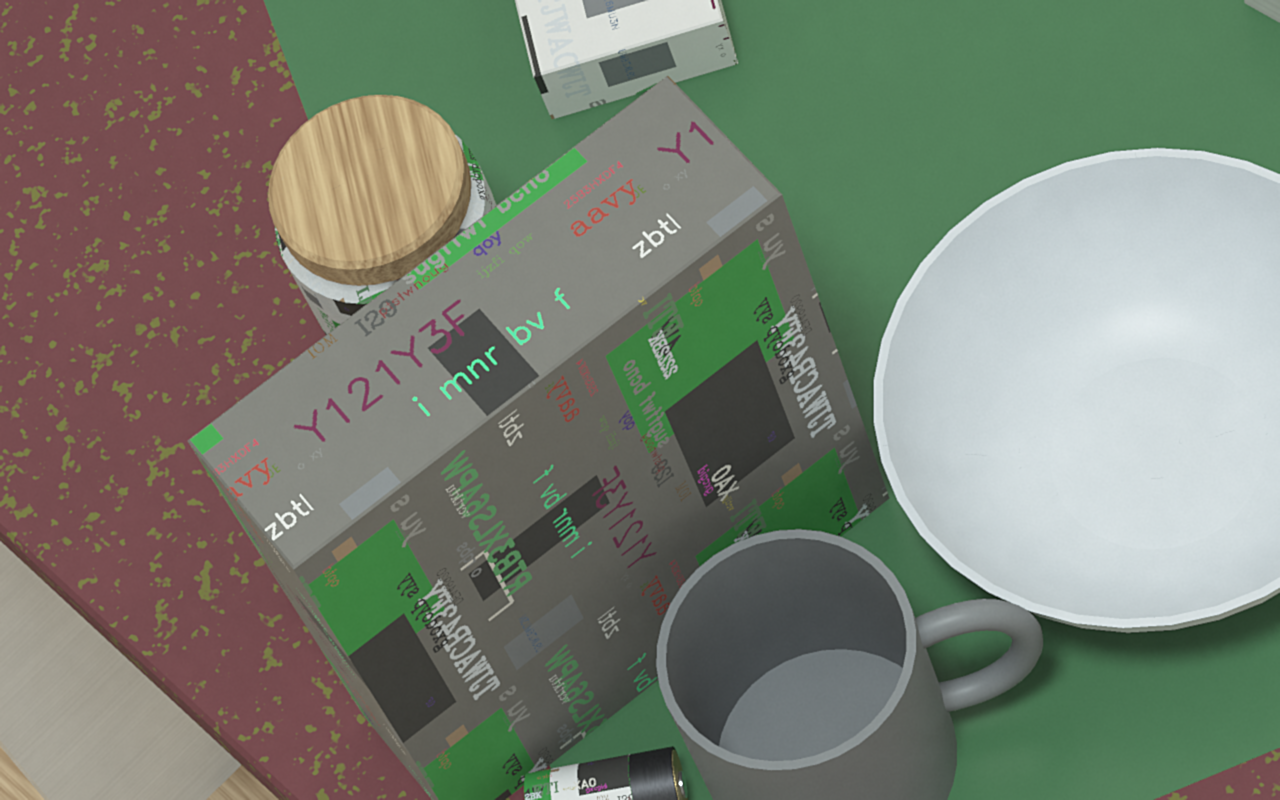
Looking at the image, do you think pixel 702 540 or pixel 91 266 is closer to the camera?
pixel 702 540

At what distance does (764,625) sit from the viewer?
147.3 centimetres

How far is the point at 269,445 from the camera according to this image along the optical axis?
1.34 meters

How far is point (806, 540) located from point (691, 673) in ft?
0.20

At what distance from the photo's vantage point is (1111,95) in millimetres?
1580

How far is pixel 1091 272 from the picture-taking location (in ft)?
5.01

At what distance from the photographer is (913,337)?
1.50 meters

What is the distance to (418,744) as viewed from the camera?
1.44m

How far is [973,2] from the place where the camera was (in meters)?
1.61

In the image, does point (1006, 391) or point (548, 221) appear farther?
point (1006, 391)

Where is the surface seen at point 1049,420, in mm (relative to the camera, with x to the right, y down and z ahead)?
(138, 7, 1520)

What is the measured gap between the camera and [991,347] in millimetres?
1521

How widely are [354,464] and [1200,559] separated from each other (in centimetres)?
31.1

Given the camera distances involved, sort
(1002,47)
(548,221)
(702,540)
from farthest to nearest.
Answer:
(1002,47) → (702,540) → (548,221)

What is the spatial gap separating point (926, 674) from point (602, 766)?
121mm

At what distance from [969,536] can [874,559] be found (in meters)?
0.07

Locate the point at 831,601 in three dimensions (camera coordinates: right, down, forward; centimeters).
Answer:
(6.2, 6.5, 146.3)
